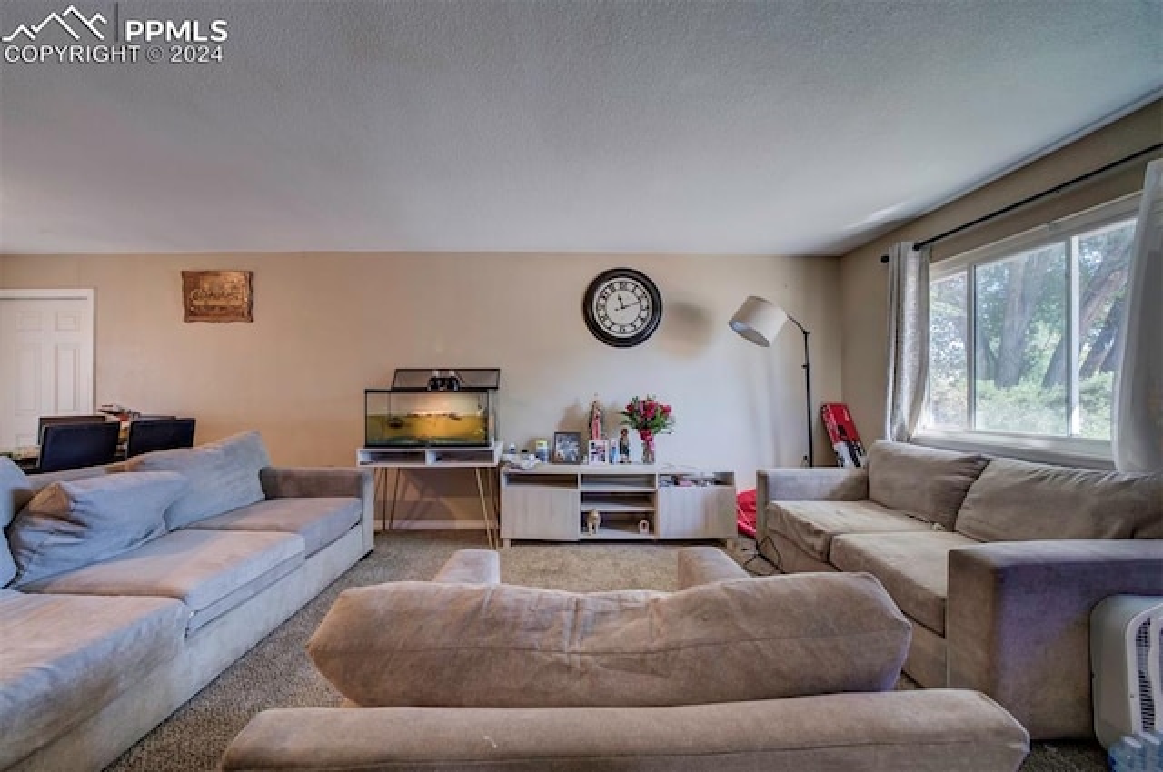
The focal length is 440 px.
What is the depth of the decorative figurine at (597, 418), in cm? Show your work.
Edges: (595, 397), (596, 440)
Physical size ≈ 34.7 cm
Apparent size = √((596 − 595)² + (440 − 397)²) = 43 px
Depth = focal length × physical size / apparent size = 440 × 34.7 / 43 = 355.1 cm
